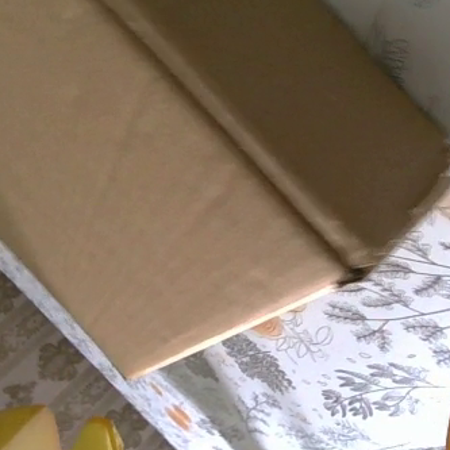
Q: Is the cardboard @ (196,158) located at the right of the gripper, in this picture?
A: nope
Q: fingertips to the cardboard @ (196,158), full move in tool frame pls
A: left 1.4 cm, up 2.9 cm, forward 6.4 cm
